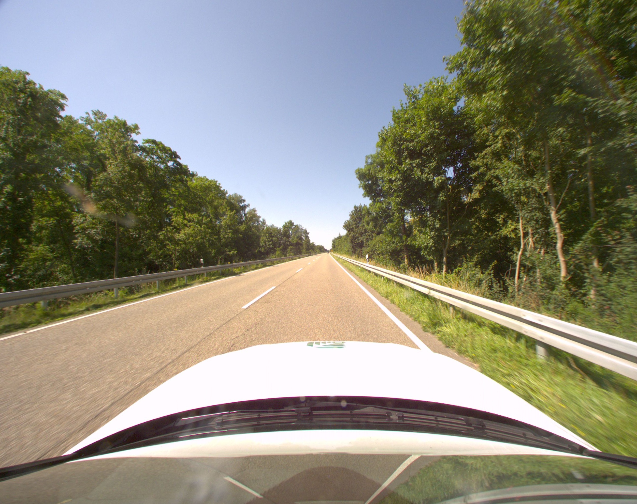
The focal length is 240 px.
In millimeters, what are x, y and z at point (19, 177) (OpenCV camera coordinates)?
(-15599, -3699, 12242)

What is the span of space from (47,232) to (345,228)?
38.1m

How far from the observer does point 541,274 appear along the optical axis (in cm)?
796

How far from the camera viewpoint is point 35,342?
4344 mm

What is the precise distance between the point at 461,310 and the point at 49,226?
71.7ft

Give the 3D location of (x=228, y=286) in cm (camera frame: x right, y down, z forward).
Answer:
(-442, 167, 1115)

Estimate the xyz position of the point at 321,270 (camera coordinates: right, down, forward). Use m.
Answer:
(-0.16, 1.63, 19.90)

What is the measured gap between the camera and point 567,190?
7558 millimetres

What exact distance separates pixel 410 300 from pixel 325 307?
7.42ft

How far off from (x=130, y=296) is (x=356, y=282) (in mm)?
9368

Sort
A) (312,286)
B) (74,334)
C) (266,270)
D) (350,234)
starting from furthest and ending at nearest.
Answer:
(350,234), (266,270), (312,286), (74,334)

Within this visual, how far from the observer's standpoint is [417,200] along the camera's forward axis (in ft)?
44.7

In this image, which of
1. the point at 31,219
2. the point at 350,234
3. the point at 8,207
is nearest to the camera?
the point at 8,207

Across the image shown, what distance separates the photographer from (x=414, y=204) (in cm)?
1457

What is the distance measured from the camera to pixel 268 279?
1396cm

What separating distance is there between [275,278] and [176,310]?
764 cm

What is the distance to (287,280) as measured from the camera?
1294 centimetres

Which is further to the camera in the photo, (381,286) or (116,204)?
(116,204)

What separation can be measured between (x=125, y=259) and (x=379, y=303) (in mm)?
21692

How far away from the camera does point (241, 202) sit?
69.9 m

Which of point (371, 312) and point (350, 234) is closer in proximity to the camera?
point (371, 312)

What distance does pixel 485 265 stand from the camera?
84.0 feet

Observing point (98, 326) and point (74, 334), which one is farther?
point (98, 326)
